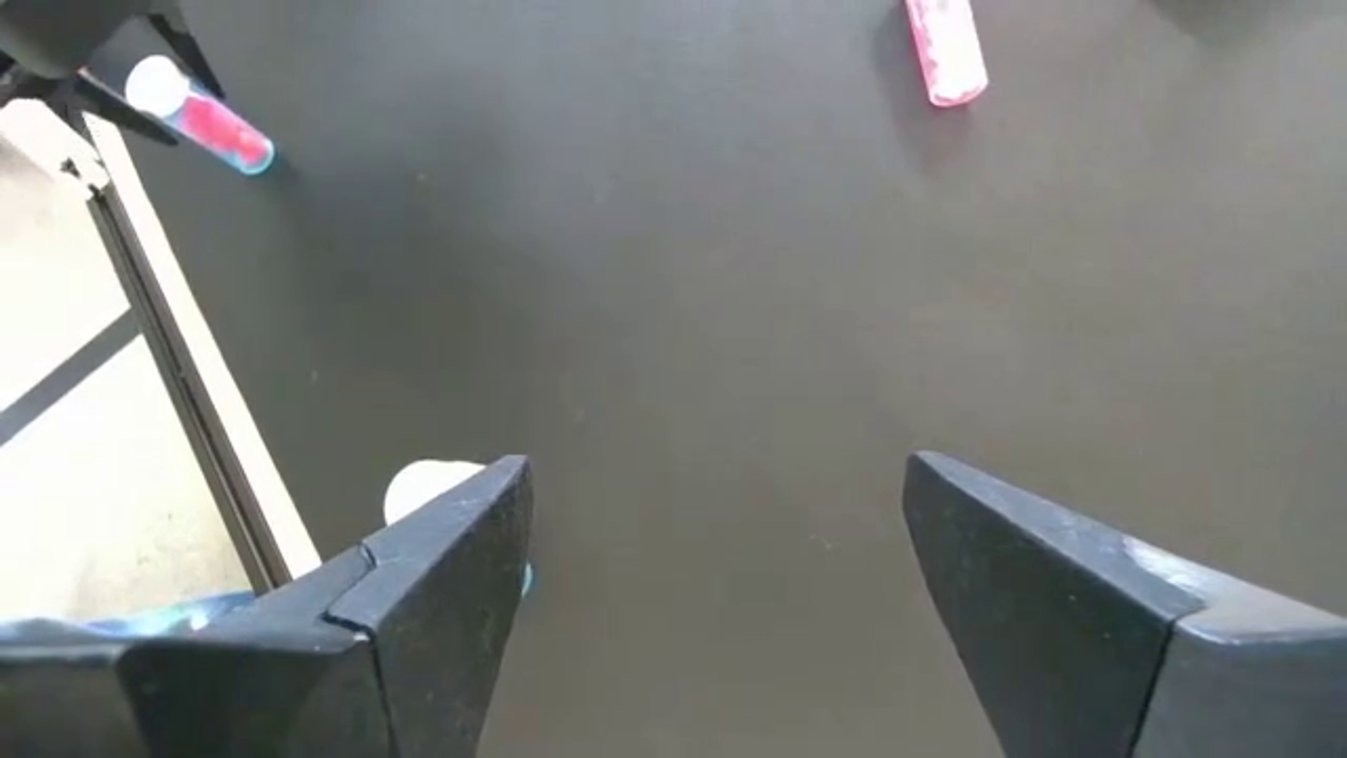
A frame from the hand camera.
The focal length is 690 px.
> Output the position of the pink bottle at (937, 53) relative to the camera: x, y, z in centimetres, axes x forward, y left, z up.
(27.7, -10.8, 13.3)
